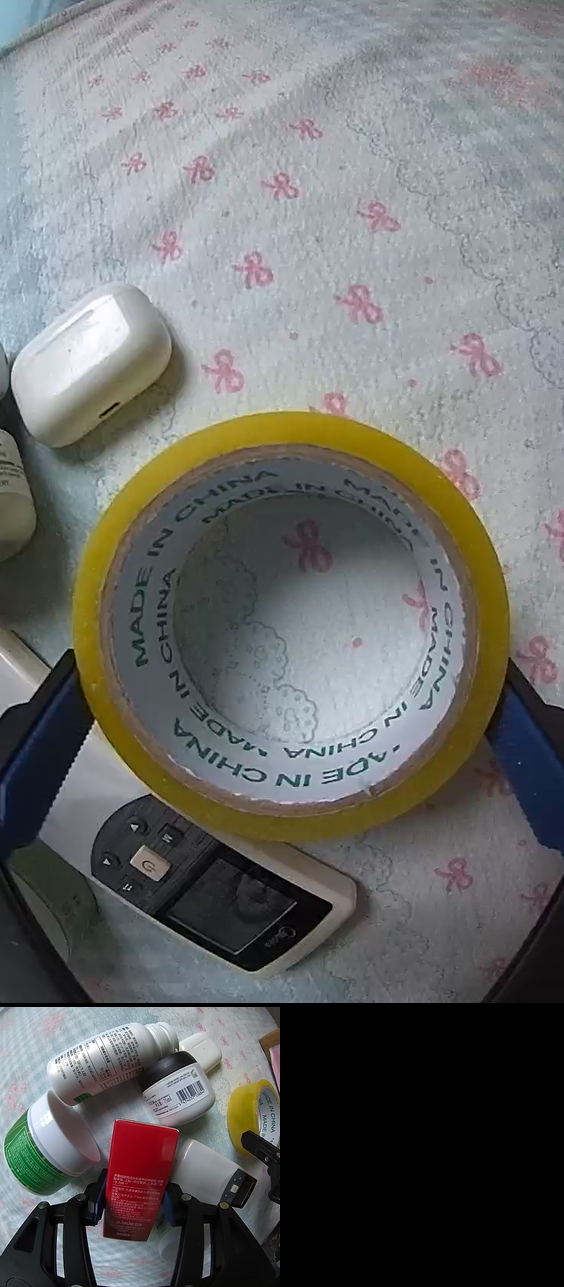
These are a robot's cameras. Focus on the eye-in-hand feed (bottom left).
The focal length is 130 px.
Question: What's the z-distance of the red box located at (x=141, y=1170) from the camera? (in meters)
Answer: The z-distance from the camera to the red box located at (x=141, y=1170) is 0.085 meters.

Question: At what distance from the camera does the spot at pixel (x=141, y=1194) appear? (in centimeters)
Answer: The spot at pixel (x=141, y=1194) is at a depth of 8.8 centimeters.

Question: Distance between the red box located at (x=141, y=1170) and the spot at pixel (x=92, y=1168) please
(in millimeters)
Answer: Measured point to point, the red box located at (x=141, y=1170) and the spot at pixel (x=92, y=1168) are 52 millimeters apart.

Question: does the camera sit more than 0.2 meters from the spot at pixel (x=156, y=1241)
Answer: no

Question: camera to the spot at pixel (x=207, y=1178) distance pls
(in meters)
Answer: The spot at pixel (x=207, y=1178) sits 0.115 meters from the camera.

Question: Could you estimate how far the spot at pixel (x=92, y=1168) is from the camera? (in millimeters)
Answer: From the viewpoint of this photo, the spot at pixel (x=92, y=1168) is 113 millimeters away.

